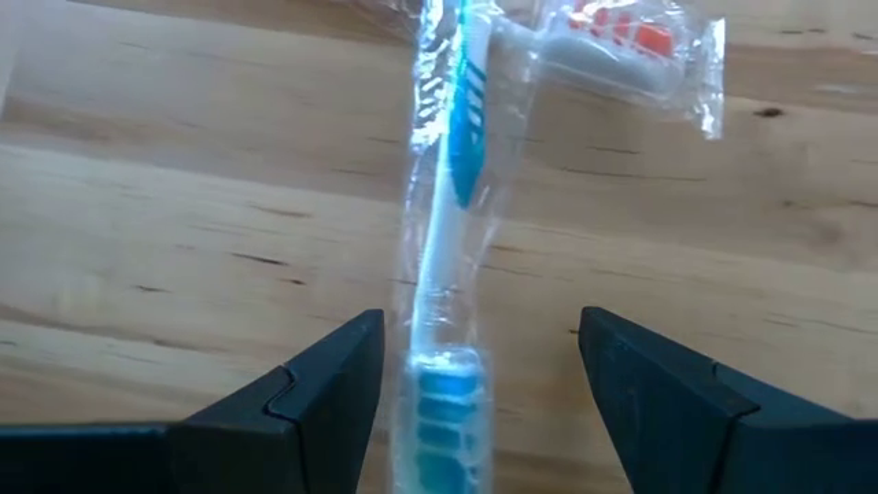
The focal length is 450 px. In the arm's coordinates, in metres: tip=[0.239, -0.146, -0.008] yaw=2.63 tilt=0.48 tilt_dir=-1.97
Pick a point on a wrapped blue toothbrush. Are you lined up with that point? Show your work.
Wrapped blue toothbrush: pixel (446, 233)
Spot straight below the gripper: (490, 321)
Offset right in the image ~ -0.011 m
Offset up in the image ~ 0.021 m
Image right, in the arm's axes = (cos(yaw), sin(yaw)) = (cos(2.63), sin(2.63)) = (-0.872, 0.490)
Image up, in the arm's axes = (-sin(yaw), cos(yaw)) = (-0.490, -0.872)
Move = offset right * image right + offset up * image up = -0.011 * (-0.872, 0.490) + 0.021 * (-0.490, -0.872) = (-0.001, -0.024) m
Goal = tip + move = (0.239, -0.146) + (-0.001, -0.024) = (0.238, -0.170) m
Length of the move = sqrt((-0.001)**2 + (-0.024)**2) = 0.024 m
Lined up (within 0.02 m)? 0.024 >= 0.02, so no
